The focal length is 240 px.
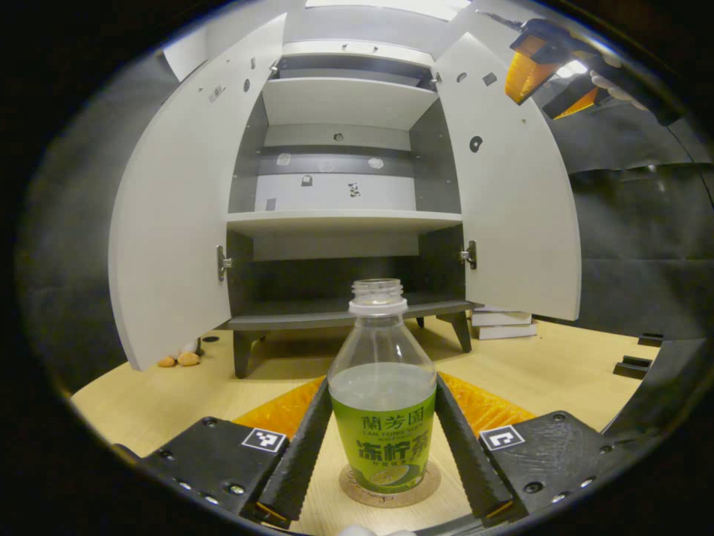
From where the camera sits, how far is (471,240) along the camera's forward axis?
0.415 m

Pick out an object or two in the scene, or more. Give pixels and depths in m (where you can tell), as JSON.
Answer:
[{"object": "coaster", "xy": [390, 499]}, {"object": "cabinet", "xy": [345, 216], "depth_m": 0.390}, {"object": "wooden table", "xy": [550, 372], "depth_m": 0.293}]

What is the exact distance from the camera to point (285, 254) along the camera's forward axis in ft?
2.005

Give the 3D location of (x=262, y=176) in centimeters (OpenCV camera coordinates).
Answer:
(-28.6, -30.4, 62.1)

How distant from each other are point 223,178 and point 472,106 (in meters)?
0.495

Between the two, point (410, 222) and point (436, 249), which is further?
point (436, 249)

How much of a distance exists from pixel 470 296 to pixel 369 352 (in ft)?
1.267

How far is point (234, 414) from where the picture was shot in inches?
10.38

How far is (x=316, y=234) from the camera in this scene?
0.574 m

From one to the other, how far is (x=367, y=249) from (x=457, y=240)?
266 millimetres

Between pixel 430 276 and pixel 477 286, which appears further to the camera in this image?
pixel 430 276

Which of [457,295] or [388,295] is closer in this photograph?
[388,295]

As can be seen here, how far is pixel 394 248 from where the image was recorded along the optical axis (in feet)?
2.209

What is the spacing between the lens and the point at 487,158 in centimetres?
33.7

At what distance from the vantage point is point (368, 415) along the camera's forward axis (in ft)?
0.302

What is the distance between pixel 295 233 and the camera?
1.738 ft

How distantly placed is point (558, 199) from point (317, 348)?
1.955 feet

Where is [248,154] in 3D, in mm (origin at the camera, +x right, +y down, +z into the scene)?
(-271, -309, 474)
